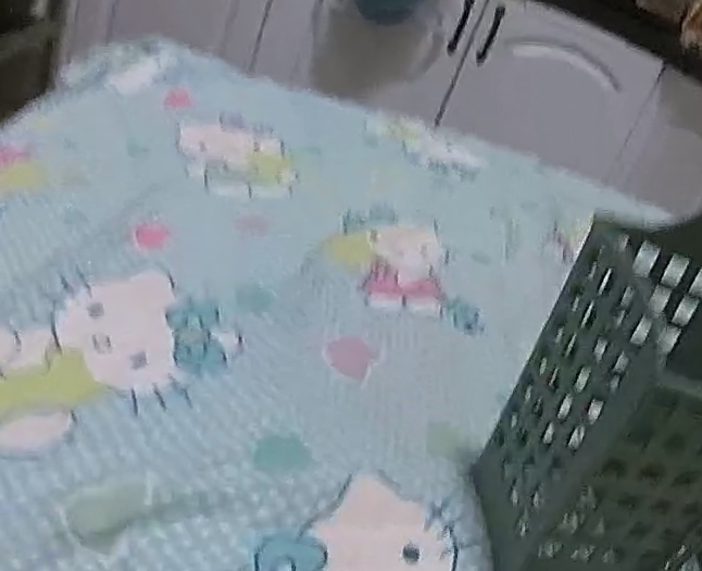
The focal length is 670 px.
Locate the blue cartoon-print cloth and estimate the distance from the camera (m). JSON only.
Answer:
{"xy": [12, 437], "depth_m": 0.219}

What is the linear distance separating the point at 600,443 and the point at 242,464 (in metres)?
0.128

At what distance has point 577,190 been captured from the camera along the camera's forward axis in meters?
0.622

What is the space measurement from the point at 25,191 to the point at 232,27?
106.0cm

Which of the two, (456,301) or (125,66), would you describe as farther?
(125,66)

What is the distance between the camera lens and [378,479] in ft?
0.823

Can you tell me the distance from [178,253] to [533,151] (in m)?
1.233

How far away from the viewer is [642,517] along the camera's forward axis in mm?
201

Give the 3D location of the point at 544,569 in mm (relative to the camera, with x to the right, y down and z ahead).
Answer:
(69, 100, 216)

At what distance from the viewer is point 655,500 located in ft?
0.644

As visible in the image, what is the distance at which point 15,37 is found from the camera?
1095 mm

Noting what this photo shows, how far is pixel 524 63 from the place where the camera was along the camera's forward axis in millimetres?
1330

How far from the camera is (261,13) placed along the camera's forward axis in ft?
4.233

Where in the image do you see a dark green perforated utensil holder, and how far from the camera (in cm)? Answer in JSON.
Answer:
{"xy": [697, 437], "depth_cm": 17.9}

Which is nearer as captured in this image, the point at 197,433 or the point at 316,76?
the point at 197,433

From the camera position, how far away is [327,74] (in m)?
1.366

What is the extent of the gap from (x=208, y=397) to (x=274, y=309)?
0.073 m

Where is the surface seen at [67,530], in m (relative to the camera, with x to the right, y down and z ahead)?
(-0.094, 0.074, 0.194)
